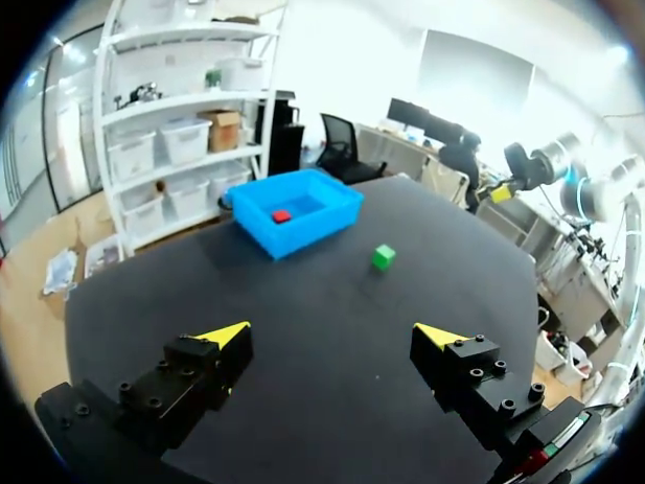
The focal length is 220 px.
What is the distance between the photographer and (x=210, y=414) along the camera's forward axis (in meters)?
0.162

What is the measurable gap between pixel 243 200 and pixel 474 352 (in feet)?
1.281

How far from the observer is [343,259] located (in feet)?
1.310

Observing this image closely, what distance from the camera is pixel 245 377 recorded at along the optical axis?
8.21 inches

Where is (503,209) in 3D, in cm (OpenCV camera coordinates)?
(238.1, -44.4, 217.3)

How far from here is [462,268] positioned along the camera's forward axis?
44.3cm

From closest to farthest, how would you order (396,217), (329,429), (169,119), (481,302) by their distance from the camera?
(329,429), (481,302), (396,217), (169,119)

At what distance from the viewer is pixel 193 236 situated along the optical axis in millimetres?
379

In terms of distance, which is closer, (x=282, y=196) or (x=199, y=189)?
(x=282, y=196)

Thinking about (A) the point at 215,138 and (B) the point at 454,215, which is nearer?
(B) the point at 454,215

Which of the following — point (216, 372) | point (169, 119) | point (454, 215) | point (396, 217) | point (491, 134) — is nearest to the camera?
point (216, 372)

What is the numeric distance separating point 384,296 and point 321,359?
0.505 ft

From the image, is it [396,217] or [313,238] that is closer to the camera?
[313,238]

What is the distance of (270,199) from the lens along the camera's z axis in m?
0.487

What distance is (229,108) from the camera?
1.463 m

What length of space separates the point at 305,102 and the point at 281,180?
2.022 metres

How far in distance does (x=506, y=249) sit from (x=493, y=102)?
10.019ft

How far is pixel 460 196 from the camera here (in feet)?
5.429

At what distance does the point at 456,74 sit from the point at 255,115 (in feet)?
9.783

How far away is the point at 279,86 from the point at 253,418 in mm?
2286

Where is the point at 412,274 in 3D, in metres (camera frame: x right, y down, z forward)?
(0.173, 0.063, 0.399)

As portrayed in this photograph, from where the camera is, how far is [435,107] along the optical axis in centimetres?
259.7

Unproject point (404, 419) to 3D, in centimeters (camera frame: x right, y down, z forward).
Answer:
(9.5, 21.2, 18.6)
